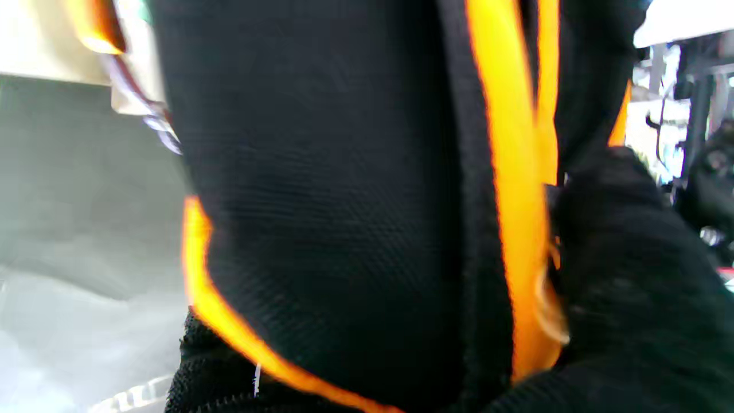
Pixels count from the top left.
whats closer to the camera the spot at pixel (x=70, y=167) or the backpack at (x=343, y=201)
the backpack at (x=343, y=201)
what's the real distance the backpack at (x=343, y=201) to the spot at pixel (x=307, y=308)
approximately 22 millimeters
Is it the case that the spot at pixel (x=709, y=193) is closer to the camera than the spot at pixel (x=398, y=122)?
no
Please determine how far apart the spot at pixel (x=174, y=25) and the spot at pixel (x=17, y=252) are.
approximately 528 millimeters
